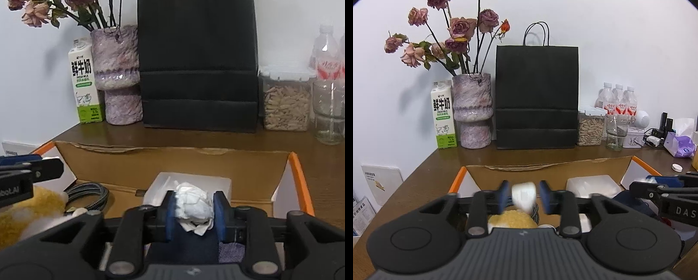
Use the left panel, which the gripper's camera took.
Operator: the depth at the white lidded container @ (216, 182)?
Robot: 0.257 metres
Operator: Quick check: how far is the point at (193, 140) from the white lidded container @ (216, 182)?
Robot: 0.226 metres
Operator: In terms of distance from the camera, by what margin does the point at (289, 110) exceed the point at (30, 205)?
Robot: 0.251 metres
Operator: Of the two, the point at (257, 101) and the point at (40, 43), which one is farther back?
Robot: the point at (40, 43)
